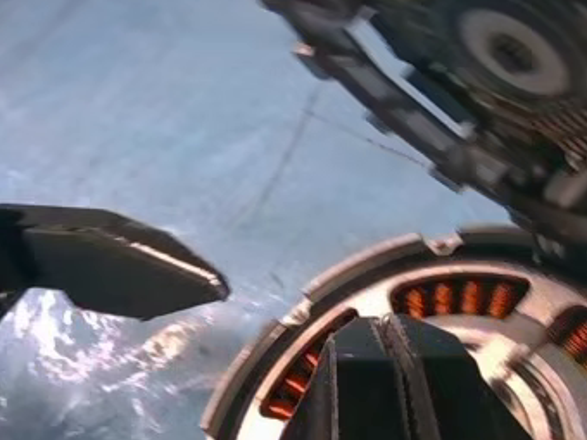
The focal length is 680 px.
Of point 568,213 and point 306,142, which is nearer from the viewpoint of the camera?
point 568,213

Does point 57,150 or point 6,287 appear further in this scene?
point 57,150

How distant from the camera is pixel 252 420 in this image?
13.6 centimetres

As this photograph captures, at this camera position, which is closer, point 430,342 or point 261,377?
point 430,342

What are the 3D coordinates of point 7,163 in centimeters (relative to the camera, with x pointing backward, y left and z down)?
(-36.3, 15.1, -3.0)

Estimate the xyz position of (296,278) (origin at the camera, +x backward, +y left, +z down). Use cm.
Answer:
(-20.9, -0.1, 1.8)

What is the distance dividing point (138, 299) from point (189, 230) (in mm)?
84

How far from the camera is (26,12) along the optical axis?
519mm

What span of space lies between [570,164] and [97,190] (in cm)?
23.5

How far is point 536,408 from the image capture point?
0.115 meters

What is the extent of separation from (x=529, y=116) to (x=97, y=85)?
0.312 m

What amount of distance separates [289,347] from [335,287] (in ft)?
0.057

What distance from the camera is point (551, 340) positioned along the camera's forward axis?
121 mm

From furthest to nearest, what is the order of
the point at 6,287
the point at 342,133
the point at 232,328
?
1. the point at 342,133
2. the point at 232,328
3. the point at 6,287

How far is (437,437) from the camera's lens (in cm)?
6.8

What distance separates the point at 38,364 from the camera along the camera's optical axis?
0.774ft

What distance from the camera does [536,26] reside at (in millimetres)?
83

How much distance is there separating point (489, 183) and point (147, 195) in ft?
0.608

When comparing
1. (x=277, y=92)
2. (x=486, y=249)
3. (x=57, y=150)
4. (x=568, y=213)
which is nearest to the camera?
(x=568, y=213)

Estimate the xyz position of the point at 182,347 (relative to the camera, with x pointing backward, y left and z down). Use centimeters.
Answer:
(-21.1, 3.5, 4.0)

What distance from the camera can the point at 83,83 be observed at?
38.4cm

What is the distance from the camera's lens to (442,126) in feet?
0.390
